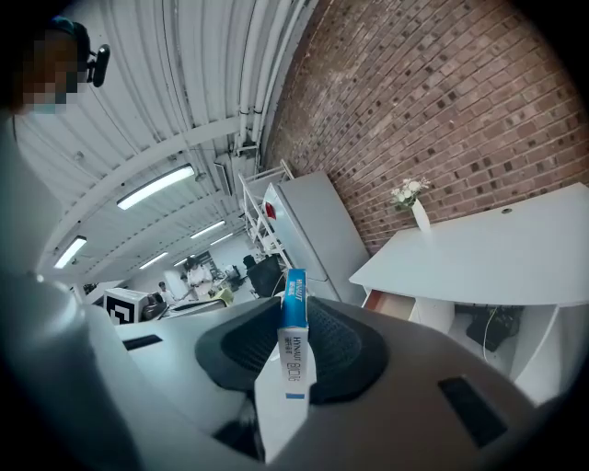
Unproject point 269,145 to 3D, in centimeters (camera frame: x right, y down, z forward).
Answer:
(-40.6, -140.7, 200.7)

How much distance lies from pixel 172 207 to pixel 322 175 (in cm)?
349.1

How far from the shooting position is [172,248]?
4.067 m

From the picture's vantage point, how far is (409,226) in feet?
2.763

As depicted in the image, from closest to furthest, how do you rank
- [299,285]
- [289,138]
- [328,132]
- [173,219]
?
[299,285] → [328,132] → [289,138] → [173,219]

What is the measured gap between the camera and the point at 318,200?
114.7 cm

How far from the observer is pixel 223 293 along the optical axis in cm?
219.3

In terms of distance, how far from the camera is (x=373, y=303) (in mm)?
706

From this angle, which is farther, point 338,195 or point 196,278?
point 196,278

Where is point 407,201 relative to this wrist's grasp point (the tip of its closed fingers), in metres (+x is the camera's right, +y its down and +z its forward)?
(0.661, -0.234, 0.561)

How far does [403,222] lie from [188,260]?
3259 mm

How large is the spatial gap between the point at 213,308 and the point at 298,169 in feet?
5.803

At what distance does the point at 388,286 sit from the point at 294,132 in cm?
169.2

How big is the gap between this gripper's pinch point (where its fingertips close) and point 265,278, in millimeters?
1913

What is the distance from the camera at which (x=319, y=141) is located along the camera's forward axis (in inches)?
46.11

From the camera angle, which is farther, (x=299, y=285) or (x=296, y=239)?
(x=296, y=239)

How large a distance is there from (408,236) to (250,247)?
188.99 inches

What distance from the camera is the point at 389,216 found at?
0.957 metres

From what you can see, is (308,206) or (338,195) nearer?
(308,206)

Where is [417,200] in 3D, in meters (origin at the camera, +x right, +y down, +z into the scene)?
(0.727, -0.195, 0.653)

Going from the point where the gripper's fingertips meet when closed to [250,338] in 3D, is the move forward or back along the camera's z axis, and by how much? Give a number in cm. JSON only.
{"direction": "back", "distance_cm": 4.1}

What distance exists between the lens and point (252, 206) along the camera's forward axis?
232.3 cm

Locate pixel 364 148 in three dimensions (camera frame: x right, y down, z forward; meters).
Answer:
(0.516, -0.619, 0.863)

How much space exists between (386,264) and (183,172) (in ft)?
7.824

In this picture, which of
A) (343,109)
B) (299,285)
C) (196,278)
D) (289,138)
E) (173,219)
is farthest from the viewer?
(173,219)

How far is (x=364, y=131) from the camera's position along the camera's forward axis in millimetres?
788

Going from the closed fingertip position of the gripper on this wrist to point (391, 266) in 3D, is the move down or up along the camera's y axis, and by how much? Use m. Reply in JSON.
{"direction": "down", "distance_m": 0.119}
